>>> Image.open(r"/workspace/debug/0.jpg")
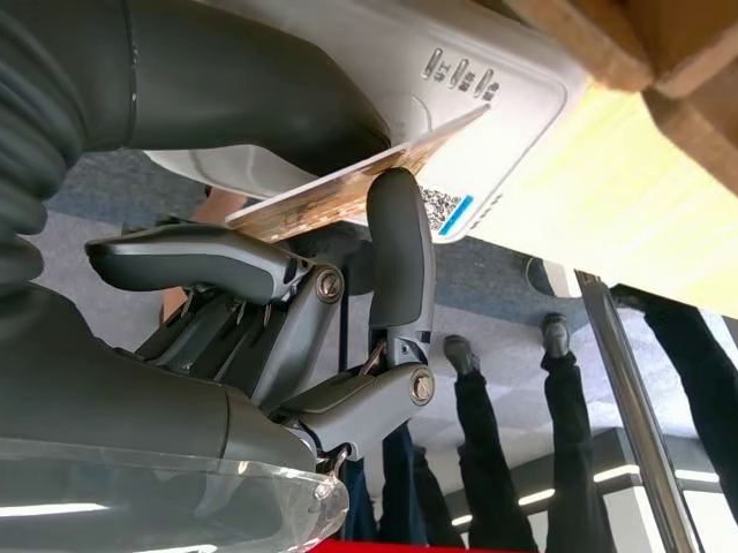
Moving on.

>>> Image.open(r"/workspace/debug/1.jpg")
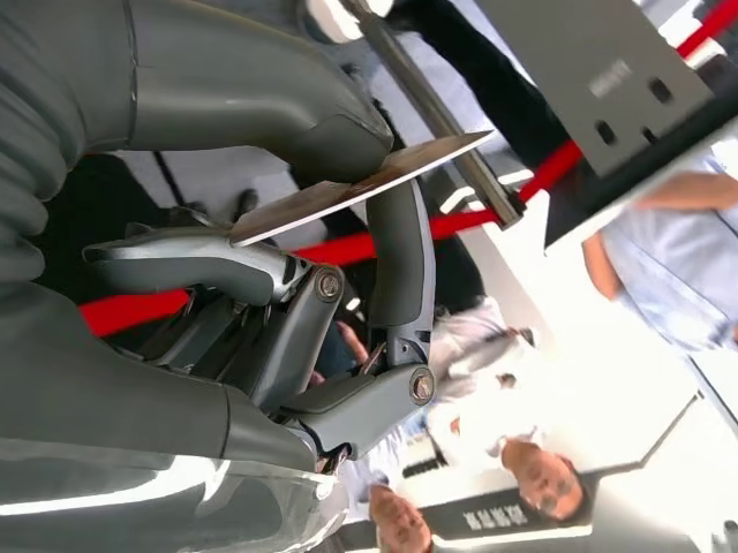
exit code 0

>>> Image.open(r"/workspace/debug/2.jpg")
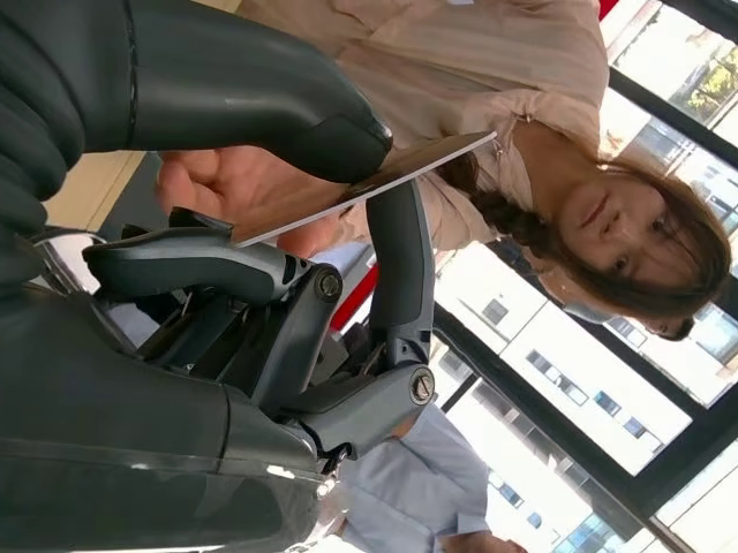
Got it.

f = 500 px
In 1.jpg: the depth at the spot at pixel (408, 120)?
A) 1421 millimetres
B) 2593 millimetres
B
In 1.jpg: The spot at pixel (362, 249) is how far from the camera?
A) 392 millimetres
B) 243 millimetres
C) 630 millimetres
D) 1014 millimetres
D
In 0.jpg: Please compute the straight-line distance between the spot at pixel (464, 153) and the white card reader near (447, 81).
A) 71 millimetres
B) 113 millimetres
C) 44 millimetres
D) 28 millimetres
D
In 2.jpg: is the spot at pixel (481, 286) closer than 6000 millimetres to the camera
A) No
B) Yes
B
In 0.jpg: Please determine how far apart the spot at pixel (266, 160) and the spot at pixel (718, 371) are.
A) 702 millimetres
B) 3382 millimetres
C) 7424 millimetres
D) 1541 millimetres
D
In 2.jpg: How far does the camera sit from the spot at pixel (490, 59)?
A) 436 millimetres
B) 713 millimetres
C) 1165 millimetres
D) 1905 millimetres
B
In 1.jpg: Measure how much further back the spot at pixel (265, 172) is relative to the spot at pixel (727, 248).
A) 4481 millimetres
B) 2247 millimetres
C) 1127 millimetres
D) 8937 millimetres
C
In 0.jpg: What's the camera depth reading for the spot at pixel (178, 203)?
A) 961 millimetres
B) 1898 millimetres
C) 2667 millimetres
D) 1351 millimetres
D
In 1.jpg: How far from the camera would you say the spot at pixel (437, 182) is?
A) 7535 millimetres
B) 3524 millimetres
B
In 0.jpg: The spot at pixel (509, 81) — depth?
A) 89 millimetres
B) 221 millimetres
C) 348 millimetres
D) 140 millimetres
D
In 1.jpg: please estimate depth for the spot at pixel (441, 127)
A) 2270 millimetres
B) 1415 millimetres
B
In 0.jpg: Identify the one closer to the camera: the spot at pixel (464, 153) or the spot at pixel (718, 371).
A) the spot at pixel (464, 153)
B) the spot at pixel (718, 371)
A
